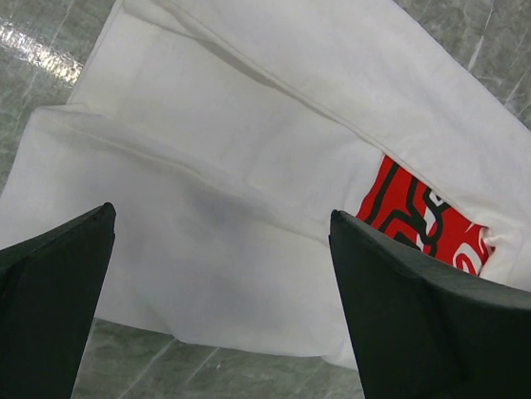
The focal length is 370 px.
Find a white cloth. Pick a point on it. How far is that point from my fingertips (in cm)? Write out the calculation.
Where the fingertips would meet: at (221, 216), depth ≈ 14.9 cm
White cloth: at (253, 79), depth ≈ 24.4 cm
Forward = object depth - fingertip depth = 24.4 - 14.9 = 9.5 cm
Right of the fingertips ≈ 1.7 cm
Down from the fingertips ≈ -7.8 cm
Distance = sqrt(forward^2 + right^2 + down^2) = sqrt(9.5^2 + 1.7^2 + (-7.8)^2) = 12.4 cm
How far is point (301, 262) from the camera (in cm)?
27.3
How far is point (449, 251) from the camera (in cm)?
32.8
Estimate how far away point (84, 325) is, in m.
0.121
